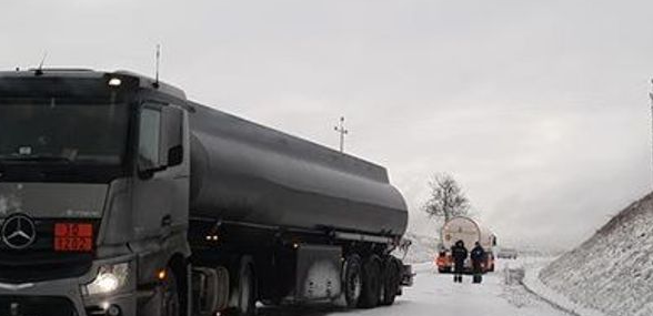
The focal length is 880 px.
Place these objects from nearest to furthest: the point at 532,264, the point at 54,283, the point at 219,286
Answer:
1. the point at 54,283
2. the point at 219,286
3. the point at 532,264

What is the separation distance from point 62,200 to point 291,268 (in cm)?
697

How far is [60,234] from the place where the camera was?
33.4ft

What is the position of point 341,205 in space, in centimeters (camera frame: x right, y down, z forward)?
(34, 105, 1930)

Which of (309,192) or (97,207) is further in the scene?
(309,192)

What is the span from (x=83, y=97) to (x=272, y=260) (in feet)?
21.1

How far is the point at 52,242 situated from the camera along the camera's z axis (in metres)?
10.2

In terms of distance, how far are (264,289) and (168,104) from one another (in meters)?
5.99

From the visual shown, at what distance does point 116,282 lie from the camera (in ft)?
33.8

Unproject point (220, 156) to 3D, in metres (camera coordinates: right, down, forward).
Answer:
(-1.60, -0.01, 13.76)

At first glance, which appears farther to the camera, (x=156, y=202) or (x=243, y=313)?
(x=243, y=313)

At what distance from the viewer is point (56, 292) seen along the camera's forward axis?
10129 mm

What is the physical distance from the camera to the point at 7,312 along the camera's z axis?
1022 cm

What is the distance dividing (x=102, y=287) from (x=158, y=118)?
2.15m

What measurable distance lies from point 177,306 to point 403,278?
1332cm

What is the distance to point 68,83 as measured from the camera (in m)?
10.8

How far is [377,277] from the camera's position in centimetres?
2201

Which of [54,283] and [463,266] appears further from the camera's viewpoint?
[463,266]

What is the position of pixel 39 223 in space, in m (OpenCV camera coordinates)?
(-3.16, 0.74, 10.18)

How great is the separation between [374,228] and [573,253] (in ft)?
78.3

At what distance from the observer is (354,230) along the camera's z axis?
66.8 feet

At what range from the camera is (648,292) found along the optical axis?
58.5ft

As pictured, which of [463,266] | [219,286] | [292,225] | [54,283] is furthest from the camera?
[463,266]
